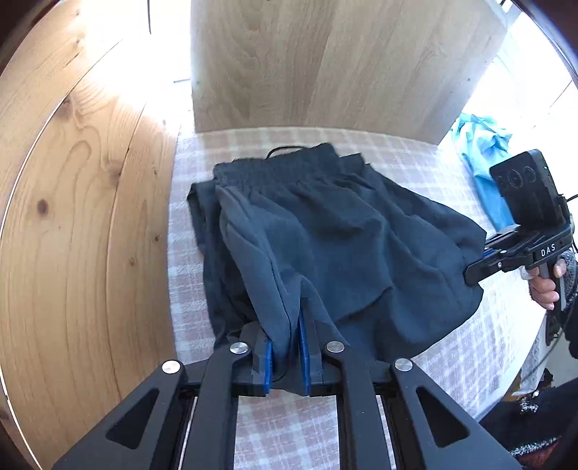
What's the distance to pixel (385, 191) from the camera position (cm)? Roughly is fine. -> 23 centimeters from the camera.
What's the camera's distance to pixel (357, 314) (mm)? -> Approximately 172 millimeters.
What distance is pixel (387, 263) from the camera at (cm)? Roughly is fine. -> Around 19 centimeters.
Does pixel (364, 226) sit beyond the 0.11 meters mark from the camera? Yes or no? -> yes
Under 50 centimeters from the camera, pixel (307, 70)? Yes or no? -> yes
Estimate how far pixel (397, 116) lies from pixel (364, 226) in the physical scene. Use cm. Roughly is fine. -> About 29 centimeters.
